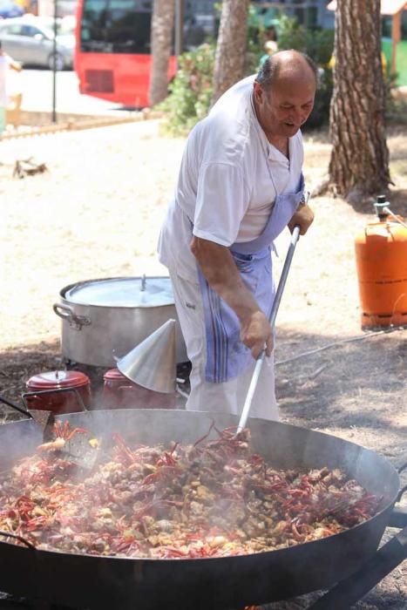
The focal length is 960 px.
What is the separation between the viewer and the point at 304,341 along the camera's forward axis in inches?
289

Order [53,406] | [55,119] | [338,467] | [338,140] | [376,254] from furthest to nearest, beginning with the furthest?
[55,119], [338,140], [376,254], [53,406], [338,467]

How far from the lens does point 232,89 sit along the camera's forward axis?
3.71 meters

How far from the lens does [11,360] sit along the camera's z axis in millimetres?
6941

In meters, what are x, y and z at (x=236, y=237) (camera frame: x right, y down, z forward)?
(0.13, -0.26, 3.73)

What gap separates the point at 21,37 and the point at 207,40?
590 inches

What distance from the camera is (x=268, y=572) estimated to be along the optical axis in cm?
271

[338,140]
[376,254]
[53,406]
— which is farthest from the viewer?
[338,140]

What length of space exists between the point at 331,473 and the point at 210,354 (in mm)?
784

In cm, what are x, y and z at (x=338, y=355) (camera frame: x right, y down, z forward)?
(98, 36, 700)

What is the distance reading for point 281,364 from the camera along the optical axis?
6.86 metres

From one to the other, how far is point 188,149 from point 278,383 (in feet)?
10.3

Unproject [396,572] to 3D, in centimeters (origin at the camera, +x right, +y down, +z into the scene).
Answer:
(80, 112, 401)

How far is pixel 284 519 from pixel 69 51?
28794mm

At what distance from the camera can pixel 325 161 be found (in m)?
12.9

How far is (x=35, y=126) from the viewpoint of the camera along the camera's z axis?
19812 mm

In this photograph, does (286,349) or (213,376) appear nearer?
(213,376)

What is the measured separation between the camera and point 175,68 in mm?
21031

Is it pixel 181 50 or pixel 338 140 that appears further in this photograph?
pixel 181 50

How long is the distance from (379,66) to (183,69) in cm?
659

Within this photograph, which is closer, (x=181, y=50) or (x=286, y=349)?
(x=286, y=349)

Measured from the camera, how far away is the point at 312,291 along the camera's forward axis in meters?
8.61

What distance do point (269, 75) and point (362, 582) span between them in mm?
1738
